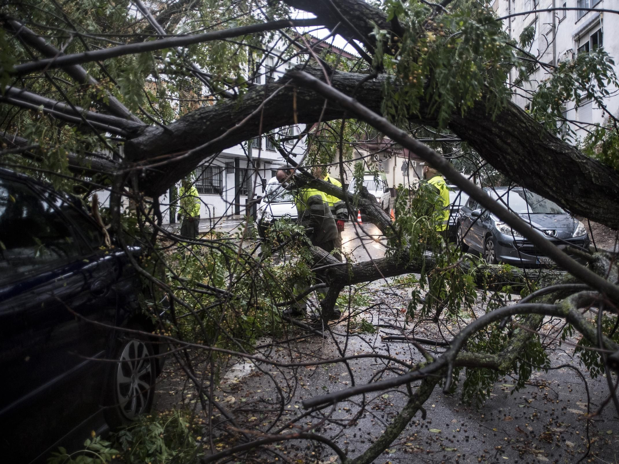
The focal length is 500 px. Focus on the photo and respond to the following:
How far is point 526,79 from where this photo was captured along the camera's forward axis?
341 centimetres

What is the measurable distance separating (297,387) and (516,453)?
1.86m

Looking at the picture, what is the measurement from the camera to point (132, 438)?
3.08 metres

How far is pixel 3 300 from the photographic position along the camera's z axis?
2.32 metres

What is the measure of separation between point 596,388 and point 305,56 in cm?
427

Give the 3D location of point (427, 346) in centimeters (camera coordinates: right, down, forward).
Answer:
(125, 122, 529)

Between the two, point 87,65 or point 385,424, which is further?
point 87,65

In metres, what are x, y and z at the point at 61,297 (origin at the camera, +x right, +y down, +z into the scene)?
(-1.35, 0.35, 2.73)

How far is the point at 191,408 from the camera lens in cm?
382

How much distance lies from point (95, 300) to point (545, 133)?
3.18 meters

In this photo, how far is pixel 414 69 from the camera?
100 inches

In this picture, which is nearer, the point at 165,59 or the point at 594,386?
the point at 165,59

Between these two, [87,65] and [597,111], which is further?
[597,111]

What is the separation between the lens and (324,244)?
6986 mm

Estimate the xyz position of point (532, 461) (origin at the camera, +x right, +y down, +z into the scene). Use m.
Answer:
(1.37, 1.40, 3.04)

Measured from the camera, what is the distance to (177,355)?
108 inches

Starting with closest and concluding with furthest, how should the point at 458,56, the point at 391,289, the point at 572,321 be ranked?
the point at 572,321, the point at 458,56, the point at 391,289

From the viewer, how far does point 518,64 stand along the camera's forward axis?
3007 millimetres

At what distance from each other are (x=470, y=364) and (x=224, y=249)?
7.93 ft

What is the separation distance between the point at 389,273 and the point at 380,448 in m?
2.94

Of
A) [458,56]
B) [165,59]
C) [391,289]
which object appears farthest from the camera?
[391,289]

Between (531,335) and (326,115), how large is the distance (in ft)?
5.79

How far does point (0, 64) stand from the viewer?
2042 millimetres
